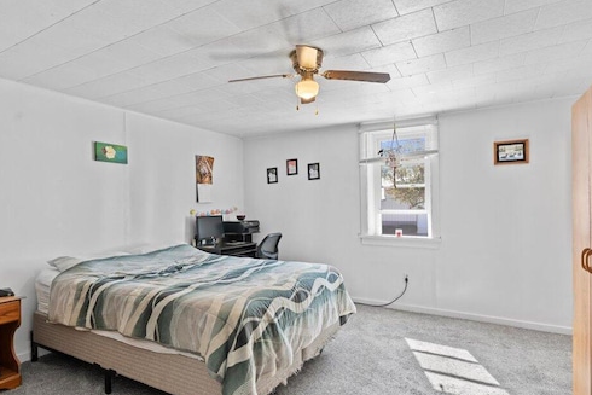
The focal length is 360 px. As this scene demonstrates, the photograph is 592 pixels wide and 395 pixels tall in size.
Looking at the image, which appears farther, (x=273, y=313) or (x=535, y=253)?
(x=535, y=253)

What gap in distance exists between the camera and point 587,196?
2.03 metres

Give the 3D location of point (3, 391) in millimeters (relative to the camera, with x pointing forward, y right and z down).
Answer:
(2361, -2098, 1392)

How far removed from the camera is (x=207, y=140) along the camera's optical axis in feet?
16.3

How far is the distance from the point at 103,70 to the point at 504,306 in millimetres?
4573

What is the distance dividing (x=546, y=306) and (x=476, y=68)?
2619 mm

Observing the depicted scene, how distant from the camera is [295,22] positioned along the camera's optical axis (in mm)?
2072

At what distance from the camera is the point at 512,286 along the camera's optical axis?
4.06 meters

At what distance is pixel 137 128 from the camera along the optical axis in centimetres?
396

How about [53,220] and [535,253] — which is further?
[535,253]

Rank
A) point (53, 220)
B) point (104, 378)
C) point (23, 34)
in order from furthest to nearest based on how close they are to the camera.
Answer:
point (53, 220) > point (104, 378) > point (23, 34)

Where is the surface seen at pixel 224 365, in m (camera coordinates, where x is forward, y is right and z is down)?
(1.92, -0.40, 0.92)

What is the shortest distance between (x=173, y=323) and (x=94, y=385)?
3.45ft

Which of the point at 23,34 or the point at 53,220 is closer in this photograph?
the point at 23,34

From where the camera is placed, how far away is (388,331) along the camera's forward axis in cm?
377

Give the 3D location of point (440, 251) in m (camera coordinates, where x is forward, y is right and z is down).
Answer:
(4.41, 1.70, 0.65)

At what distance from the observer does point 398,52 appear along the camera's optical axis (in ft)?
8.48

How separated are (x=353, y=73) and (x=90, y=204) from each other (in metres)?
2.79

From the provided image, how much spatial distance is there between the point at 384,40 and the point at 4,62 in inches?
107

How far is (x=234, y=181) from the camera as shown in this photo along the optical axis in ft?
18.2

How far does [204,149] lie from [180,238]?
131cm

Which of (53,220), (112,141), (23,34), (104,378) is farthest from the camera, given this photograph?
(112,141)

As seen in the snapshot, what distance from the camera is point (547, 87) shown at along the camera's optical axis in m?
3.51
